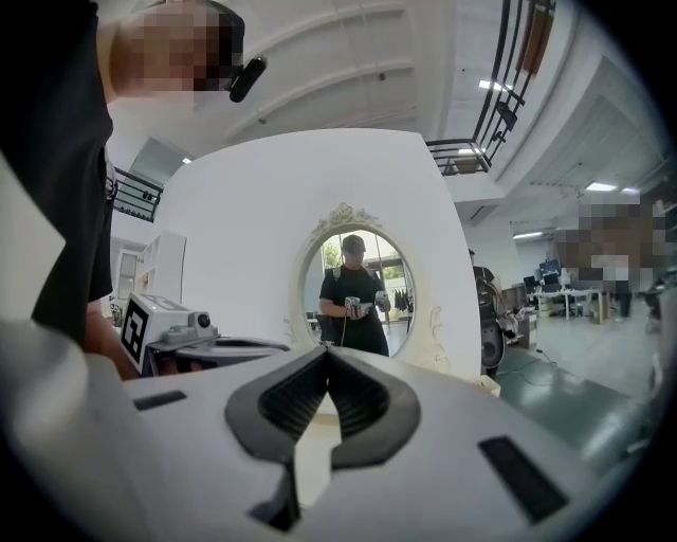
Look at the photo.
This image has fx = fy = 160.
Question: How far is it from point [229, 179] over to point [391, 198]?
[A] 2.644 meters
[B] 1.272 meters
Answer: [B]

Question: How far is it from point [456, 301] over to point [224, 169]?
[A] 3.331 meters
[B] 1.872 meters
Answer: [B]

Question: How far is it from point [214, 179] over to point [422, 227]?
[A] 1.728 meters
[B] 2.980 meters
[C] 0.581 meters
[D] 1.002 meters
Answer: [A]

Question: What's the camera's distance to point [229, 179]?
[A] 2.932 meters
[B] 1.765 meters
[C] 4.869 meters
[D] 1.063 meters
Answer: [D]

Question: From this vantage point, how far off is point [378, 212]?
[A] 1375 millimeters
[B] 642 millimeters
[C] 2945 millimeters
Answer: [B]

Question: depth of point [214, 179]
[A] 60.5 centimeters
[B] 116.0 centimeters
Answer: [B]

